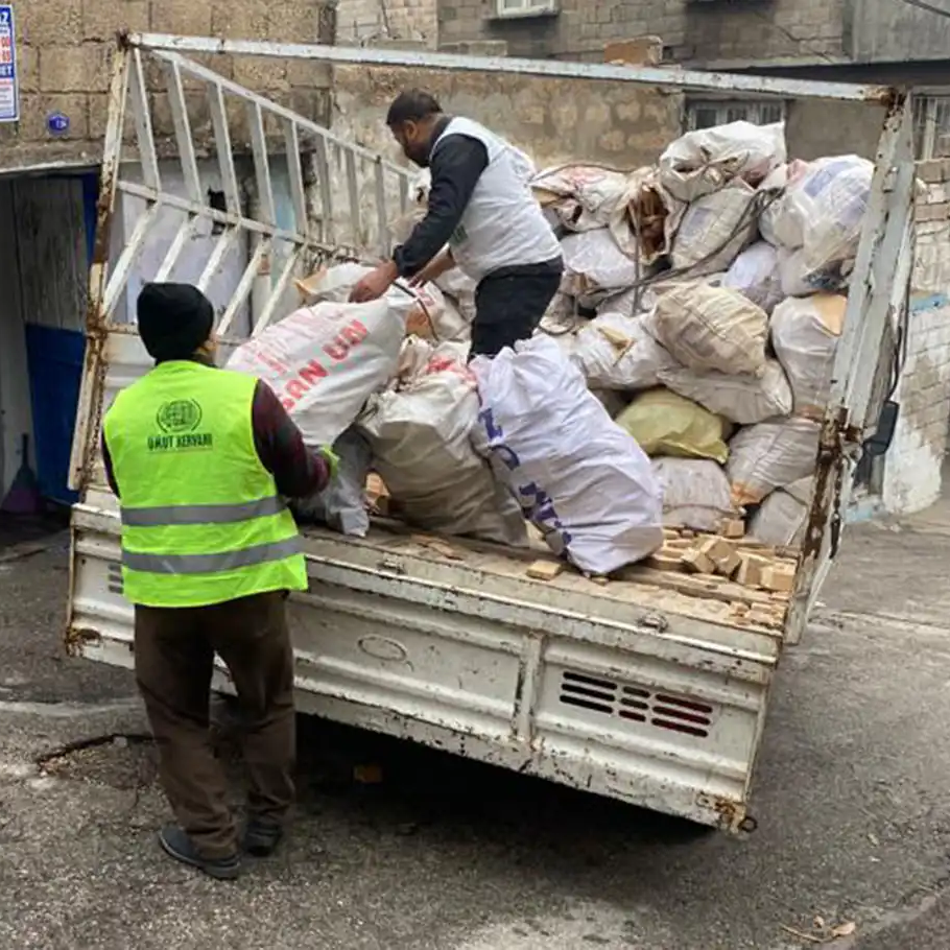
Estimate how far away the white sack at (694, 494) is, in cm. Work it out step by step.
Edges: (652, 461), (737, 515)
True size ≈ 35.2 cm
Size in the image = √((737 - 652)² + (515 - 461)²) = 101 px
Focal length ≈ 1360 px
Depth = focal length × true size / size in the image = 1360 × 35.2 / 101 = 474.0 cm
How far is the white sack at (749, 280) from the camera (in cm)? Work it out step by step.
Edges: (729, 266), (783, 298)
True size ≈ 25.0 cm
Size in the image = √((783 - 729)² + (298 - 266)²) = 63 px
Depth = focal length × true size / size in the image = 1360 × 25.0 / 63 = 539.7 cm
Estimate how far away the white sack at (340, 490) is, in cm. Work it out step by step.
Edges: (352, 426), (352, 536)
True size ≈ 30.4 cm
Size in the image = 536 - 426 = 110 px
Depth = focal length × true size / size in the image = 1360 × 30.4 / 110 = 375.9 cm
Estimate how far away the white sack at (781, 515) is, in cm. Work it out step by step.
Edges: (806, 476), (789, 546)
True size ≈ 25.0 cm
Size in the image = √((806 - 789)² + (546 - 476)²) = 72 px
Depth = focal length × true size / size in the image = 1360 × 25.0 / 72 = 472.2 cm
